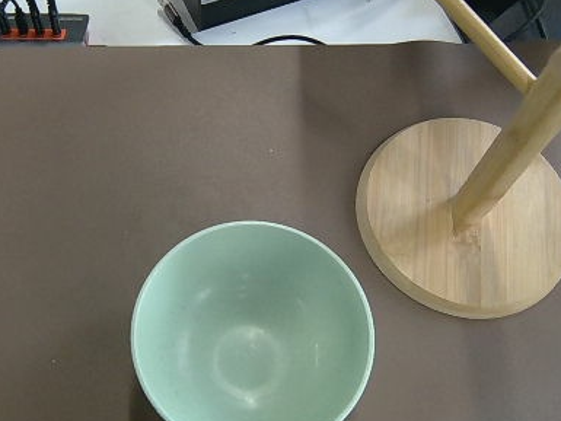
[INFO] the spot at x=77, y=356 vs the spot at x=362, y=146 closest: spot at x=77, y=356
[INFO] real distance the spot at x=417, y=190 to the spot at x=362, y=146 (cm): 5
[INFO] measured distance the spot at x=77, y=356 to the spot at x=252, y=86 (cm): 23
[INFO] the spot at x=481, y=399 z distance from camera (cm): 42
